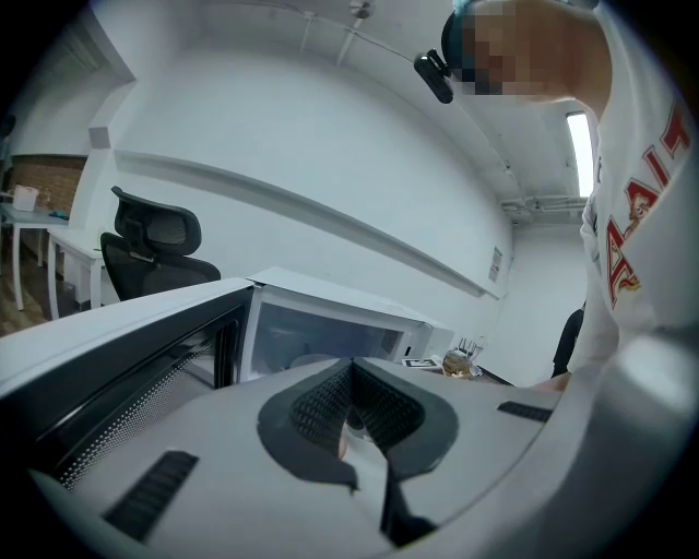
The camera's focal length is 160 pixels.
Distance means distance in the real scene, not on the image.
Can you measure point 360,218 to point 294,269? 0.68 m
depth of point 222,198 1.01 m
the depth at point 241,183? 1.04 m
I need the depth offset of point 463,311 relative to point 377,330, please. 1.89 m
Is point 472,328 nearer to the point the photo was taken from than point 294,269? no
How far apart are point 472,328 and point 377,330 in real space, point to point? 3.10 m
Report the depth value at point 360,218. 1.29 m
